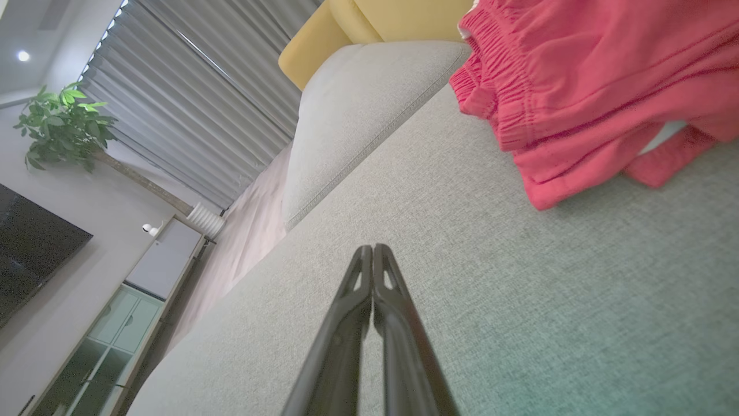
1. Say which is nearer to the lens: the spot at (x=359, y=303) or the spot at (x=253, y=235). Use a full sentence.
Between the spot at (x=359, y=303) and the spot at (x=253, y=235), the lens is nearest to the spot at (x=359, y=303).
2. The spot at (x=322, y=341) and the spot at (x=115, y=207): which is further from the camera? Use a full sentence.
Of the spot at (x=322, y=341) and the spot at (x=115, y=207), the one with the larger depth is the spot at (x=115, y=207).
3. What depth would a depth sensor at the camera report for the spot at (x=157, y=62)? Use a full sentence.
From where the picture was taken, the spot at (x=157, y=62) is about 3.0 m away.
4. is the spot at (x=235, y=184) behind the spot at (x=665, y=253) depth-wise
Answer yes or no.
Yes
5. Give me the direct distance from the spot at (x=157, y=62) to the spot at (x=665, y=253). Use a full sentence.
Measured point to point, the spot at (x=157, y=62) and the spot at (x=665, y=253) are 4.2 m apart.
